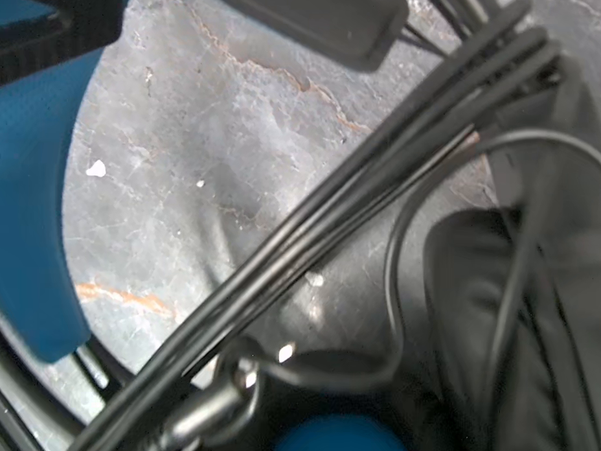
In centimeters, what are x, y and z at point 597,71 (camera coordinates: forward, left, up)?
(13.6, -10.3, 5.0)

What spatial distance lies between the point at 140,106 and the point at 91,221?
0.06m

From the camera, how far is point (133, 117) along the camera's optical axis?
21.7 cm

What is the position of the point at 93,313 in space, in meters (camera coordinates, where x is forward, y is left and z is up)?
(0.241, 0.101, -0.042)

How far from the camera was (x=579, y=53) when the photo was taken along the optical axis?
13.8cm

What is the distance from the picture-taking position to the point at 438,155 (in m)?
0.09

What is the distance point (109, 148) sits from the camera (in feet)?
0.73

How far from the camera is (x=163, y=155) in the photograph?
0.21m

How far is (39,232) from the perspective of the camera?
153mm

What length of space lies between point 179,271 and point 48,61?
10.5 cm

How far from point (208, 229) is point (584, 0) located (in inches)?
6.75

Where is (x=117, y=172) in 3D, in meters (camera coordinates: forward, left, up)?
(0.224, 0.083, 0.023)

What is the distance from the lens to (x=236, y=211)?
20.1cm

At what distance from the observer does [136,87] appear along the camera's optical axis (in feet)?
0.70

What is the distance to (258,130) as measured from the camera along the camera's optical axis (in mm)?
192
